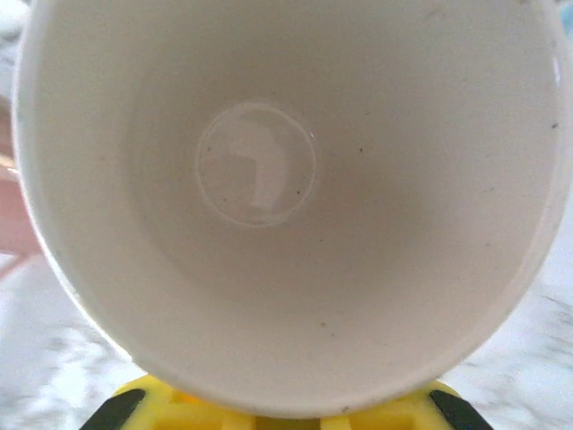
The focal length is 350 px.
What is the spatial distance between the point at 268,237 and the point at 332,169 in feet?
0.111

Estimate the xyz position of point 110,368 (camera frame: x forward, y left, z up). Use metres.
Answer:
(0.354, 0.178, -0.153)

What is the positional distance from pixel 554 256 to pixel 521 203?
0.231 metres

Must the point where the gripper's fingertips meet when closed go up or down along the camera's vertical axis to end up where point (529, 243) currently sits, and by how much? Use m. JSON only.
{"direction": "up", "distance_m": 0.032}

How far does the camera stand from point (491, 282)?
6.1 centimetres

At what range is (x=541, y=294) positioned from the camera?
0.238m

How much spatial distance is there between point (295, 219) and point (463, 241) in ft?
0.253

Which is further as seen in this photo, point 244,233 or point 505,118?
point 244,233

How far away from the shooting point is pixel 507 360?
0.235m

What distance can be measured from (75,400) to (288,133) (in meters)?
0.379

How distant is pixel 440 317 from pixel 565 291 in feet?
0.772

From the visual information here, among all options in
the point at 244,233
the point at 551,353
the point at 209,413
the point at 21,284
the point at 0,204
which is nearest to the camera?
the point at 209,413

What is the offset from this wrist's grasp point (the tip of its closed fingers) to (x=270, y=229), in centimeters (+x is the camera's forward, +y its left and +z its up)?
(4.7, 0.7, 3.1)

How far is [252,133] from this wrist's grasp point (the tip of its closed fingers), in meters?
0.086

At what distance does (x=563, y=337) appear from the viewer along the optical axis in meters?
0.227

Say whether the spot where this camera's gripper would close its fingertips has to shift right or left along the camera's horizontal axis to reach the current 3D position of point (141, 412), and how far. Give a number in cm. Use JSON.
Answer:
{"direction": "left", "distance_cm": 2.4}

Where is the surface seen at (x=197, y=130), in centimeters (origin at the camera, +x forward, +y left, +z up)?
(12.6, 3.2, 3.1)

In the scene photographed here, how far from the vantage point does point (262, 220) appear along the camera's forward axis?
14.6cm

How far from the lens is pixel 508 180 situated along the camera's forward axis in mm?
66

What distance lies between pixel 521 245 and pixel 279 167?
0.321 feet

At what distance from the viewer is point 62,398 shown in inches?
14.44

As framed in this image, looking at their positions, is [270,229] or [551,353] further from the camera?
[551,353]

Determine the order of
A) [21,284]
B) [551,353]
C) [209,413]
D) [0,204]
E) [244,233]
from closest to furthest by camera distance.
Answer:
1. [209,413]
2. [244,233]
3. [551,353]
4. [0,204]
5. [21,284]

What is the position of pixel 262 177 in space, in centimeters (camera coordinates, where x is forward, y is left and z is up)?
(14.4, 1.0, 1.6)

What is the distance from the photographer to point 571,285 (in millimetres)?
234

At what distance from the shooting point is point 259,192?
0.475ft
